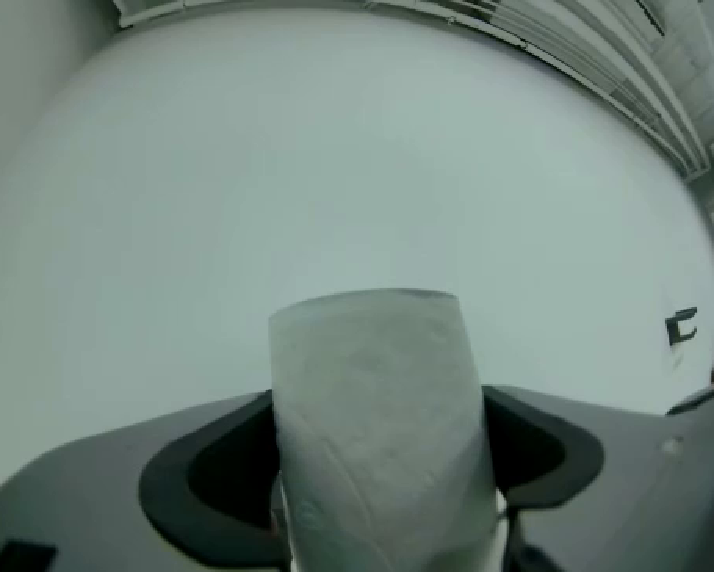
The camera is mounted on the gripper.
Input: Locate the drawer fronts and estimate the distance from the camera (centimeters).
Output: This photo doesn't show any drawer fronts.
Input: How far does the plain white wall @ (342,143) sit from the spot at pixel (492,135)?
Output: Roughly 36.2 cm.
